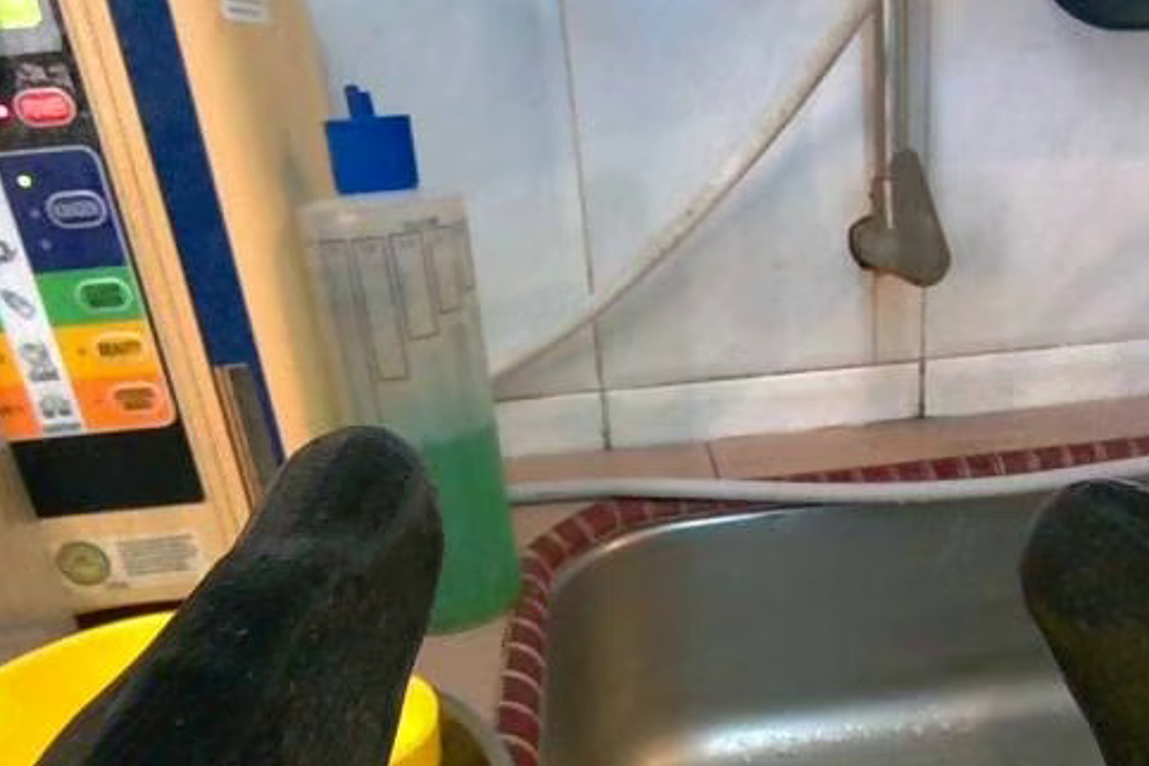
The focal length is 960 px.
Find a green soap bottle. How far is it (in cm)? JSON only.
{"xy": [388, 243], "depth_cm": 33.4}
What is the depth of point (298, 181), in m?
0.352
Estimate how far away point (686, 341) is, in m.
0.550
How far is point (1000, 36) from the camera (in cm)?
51.4
